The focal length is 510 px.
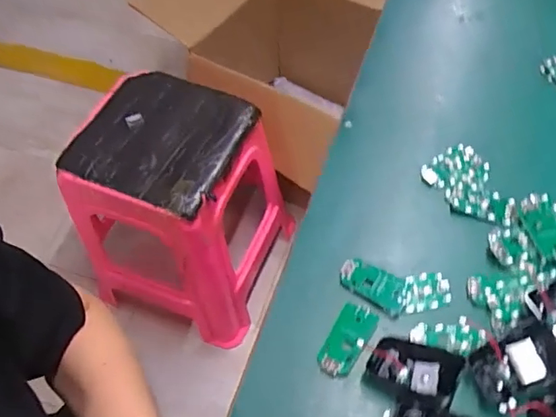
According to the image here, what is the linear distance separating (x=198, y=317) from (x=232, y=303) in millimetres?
82

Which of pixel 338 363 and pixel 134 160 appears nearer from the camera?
pixel 338 363

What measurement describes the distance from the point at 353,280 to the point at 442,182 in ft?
0.48

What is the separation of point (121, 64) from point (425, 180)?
1.49 m

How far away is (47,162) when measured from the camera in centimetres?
155.7

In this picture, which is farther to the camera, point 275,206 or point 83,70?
point 83,70

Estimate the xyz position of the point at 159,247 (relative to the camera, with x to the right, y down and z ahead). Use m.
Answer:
(-0.346, 0.113, 1.505)

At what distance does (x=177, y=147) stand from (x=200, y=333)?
0.51m

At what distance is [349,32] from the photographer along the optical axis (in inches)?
54.78

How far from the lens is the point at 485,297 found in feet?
1.47

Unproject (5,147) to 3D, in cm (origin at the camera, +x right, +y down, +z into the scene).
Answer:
(-83.0, -18.6, 156.4)

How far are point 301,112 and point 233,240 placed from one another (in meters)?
0.40

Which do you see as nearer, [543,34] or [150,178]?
[543,34]

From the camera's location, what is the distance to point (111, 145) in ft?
3.00

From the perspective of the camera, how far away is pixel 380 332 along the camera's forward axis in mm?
433

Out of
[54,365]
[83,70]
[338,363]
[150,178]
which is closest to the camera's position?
[54,365]

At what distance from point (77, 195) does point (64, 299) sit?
57.3 cm

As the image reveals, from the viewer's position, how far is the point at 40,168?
1.56m

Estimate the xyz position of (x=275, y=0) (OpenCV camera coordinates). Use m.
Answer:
(-0.007, -0.536, 1.325)

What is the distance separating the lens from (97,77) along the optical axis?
1.67 metres

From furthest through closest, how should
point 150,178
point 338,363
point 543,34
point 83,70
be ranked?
1. point 83,70
2. point 150,178
3. point 543,34
4. point 338,363

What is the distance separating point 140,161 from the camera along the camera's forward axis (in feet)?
2.91

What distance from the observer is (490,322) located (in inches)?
17.34
